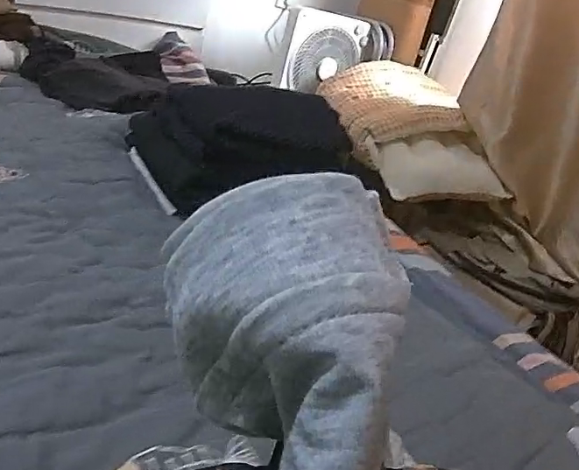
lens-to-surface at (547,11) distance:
5ft.
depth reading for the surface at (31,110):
4ft.
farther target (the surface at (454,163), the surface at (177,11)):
The surface at (177,11).
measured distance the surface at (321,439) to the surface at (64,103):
4ft.
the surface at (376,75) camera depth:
6ft.
